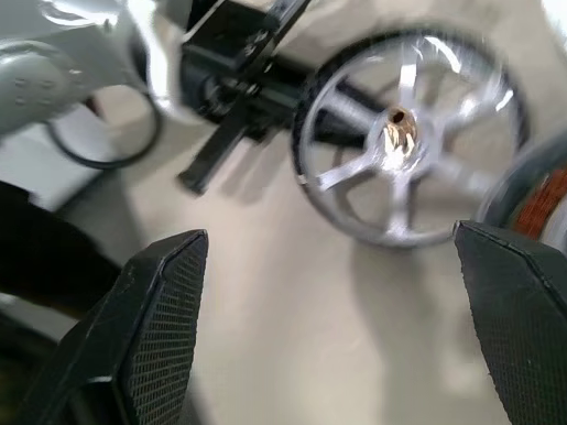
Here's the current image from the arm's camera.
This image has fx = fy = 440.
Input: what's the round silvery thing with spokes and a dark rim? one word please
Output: wheel
Input: What is the true 3D distance from pixel (63, 350) to pixel (370, 197)? No need to be exact. Tell me briefly.
Output: About 16 centimeters.
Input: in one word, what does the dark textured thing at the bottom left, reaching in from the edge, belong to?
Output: gripper
Input: Is the point located at (403, 140) further back in the scene than pixel (178, 348)? Return a boolean.
Output: true
Input: Give the 3D distance separating the point located at (403, 140) and pixel (325, 411). No need to be exact. Answer in a sentence.
Output: They're about 12 centimeters apart.
Input: Where along the depth axis is pixel (79, 54), counting from the camera? No need to be exact. Answer in a sentence.
Output: That's 21 centimeters.
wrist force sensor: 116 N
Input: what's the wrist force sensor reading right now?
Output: 116 N
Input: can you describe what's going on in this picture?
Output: a gripper with two dark, textured fingers is open over a pale surface. beyond it there's a silvery spoked wheel with a dark rim, next to some black mechanical parts and grey metal pieces. the image is fairly blurry, and part of another round object shows on the right.
